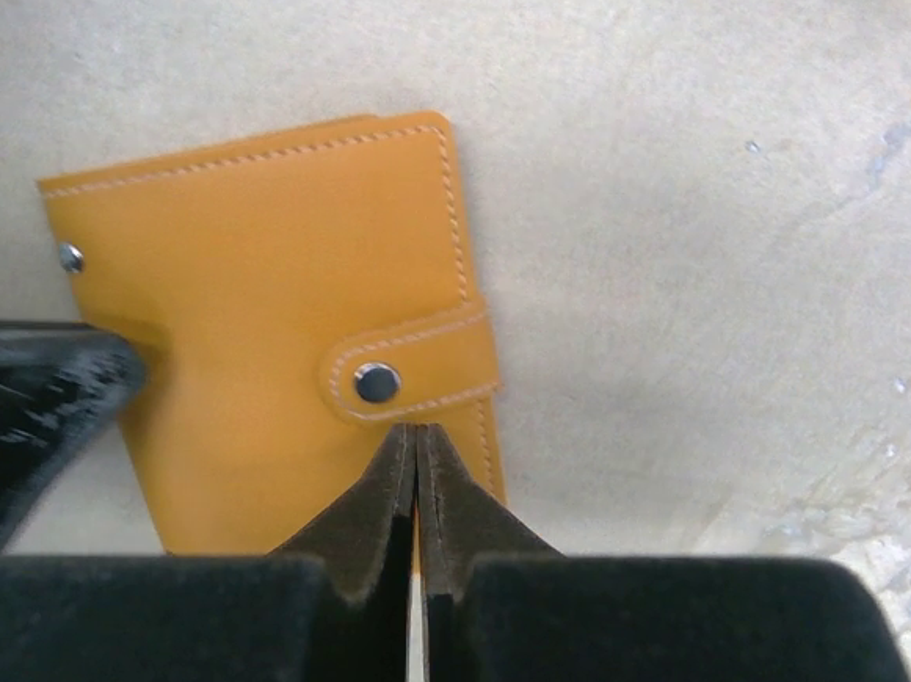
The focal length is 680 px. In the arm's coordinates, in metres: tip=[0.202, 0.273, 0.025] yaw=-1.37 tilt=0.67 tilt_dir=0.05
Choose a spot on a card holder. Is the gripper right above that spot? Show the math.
Card holder: at (264, 326)
Where the gripper would land: (408, 416)
Offset right in the picture ≈ -0.031 m
Offset up in the picture ≈ 0.026 m
Picture right, in the arm's axes = (cos(yaw), sin(yaw)) = (cos(-1.37), sin(-1.37)) = (0.199, -0.980)
Picture up, in the arm's axes = (-sin(yaw), cos(yaw)) = (0.980, 0.199)
Move = offset right × picture right + offset up × picture up = -0.031 × (0.199, -0.980) + 0.026 × (0.980, 0.199) = (0.019, 0.036) m
New position = tip + move = (0.202, 0.273) + (0.019, 0.036) = (0.221, 0.309) m
Distance to move = √(0.019² + 0.036²) = 0.041 m
Lined up (within 0.02 m)? 0.041 ≥ 0.02, so no
